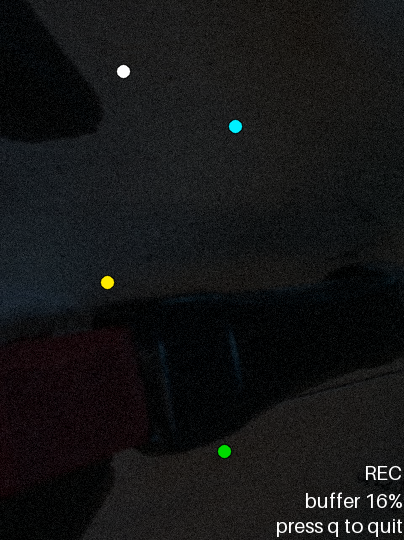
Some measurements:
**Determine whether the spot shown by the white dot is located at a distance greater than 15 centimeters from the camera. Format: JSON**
{"value": true}

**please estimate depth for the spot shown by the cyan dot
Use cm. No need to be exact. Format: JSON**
{"value_cm": 27}

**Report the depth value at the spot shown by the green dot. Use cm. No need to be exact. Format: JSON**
{"value_cm": 25}

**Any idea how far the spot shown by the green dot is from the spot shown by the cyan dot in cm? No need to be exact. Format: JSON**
{"value_cm": 16}

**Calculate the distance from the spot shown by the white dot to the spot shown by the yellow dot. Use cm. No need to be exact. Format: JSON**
{"value_cm": 10}

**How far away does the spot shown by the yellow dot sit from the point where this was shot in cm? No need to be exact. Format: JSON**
{"value_cm": 23}

